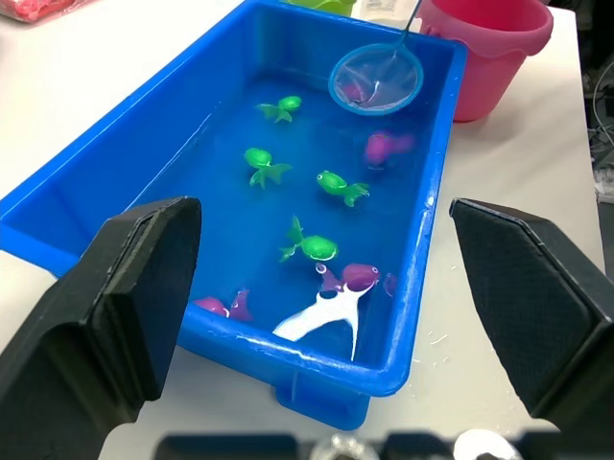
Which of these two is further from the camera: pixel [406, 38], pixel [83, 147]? Depth comparison of pixel [406, 38] and pixel [83, 147]: the farther is pixel [406, 38].
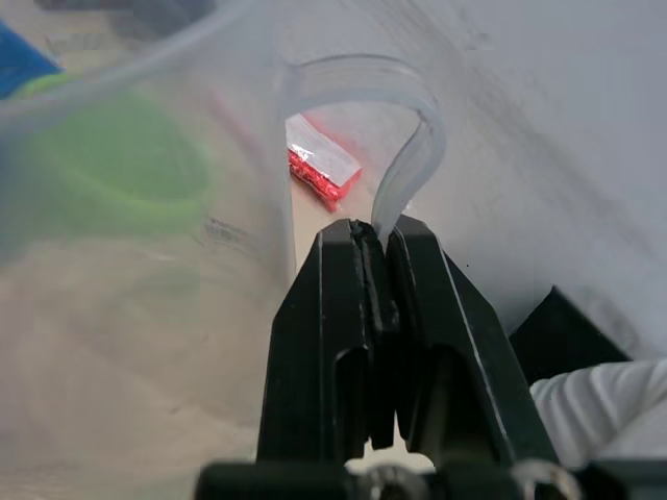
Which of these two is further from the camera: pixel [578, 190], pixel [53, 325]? Depth comparison of pixel [578, 190] and pixel [53, 325]: the farther is pixel [578, 190].
